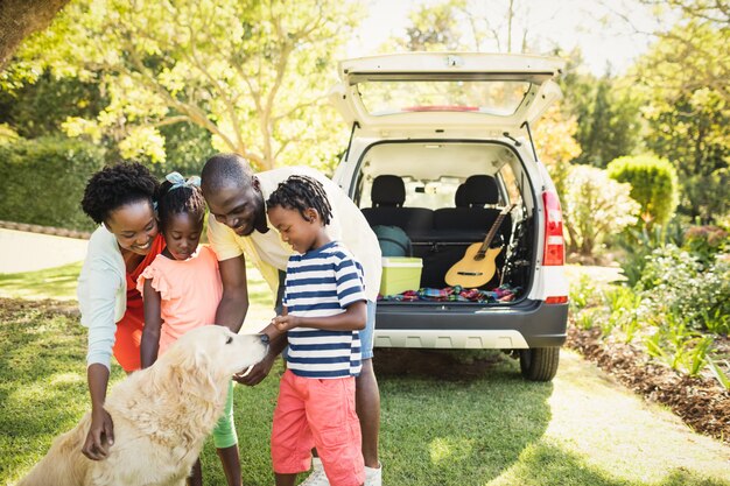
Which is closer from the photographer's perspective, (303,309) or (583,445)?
(303,309)

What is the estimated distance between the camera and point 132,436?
2.00 meters

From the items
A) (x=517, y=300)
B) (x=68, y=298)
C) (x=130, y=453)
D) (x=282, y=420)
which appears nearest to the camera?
(x=130, y=453)

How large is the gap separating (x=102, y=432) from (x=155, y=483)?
27 cm

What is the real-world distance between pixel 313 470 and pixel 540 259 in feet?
6.83

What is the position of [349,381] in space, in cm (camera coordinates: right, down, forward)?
(-6, 54, 226)

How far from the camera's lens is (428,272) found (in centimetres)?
551

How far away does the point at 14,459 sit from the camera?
2.92 metres

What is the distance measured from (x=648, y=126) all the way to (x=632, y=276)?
24.2 m

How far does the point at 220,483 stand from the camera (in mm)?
2832

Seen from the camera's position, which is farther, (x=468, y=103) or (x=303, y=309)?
(x=468, y=103)

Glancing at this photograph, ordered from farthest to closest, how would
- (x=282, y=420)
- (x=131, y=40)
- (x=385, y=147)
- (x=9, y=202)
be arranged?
(x=9, y=202), (x=131, y=40), (x=385, y=147), (x=282, y=420)

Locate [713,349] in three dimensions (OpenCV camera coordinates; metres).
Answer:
(2.73, 0.83, 4.53)

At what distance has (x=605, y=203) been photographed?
12.2m

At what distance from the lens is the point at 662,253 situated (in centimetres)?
616

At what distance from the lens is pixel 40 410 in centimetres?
362

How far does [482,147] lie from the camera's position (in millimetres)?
5273

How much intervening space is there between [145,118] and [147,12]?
358 centimetres

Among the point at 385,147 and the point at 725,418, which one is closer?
the point at 725,418

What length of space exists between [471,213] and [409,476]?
3147 millimetres

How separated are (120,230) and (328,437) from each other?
1112mm

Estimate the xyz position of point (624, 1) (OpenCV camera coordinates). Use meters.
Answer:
(5.19, -4.83, 11.55)

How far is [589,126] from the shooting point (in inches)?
1071
